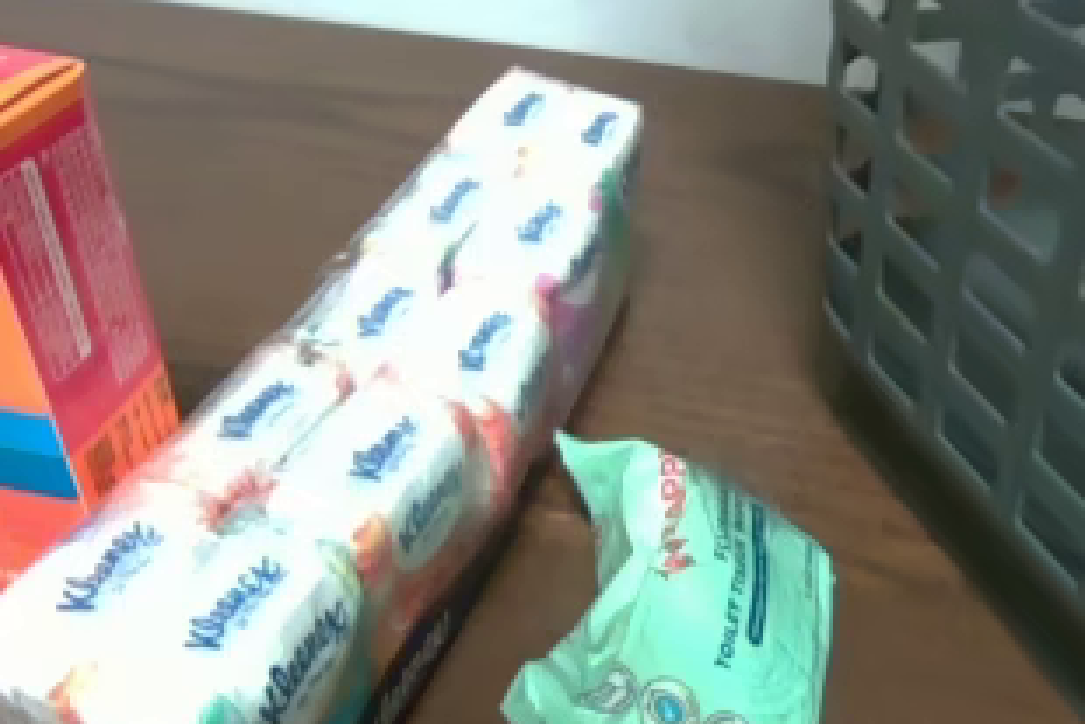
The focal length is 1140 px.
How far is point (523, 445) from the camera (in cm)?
30.2
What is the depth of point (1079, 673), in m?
0.303
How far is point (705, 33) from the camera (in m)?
0.576
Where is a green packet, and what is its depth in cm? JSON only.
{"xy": [687, 662], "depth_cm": 23.6}
